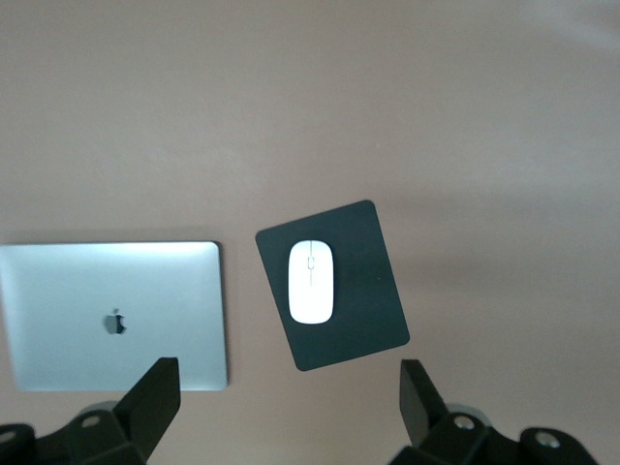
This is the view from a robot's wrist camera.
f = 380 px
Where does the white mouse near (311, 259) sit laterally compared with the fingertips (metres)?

right: 0.008

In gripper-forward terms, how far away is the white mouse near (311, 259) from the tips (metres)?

0.323

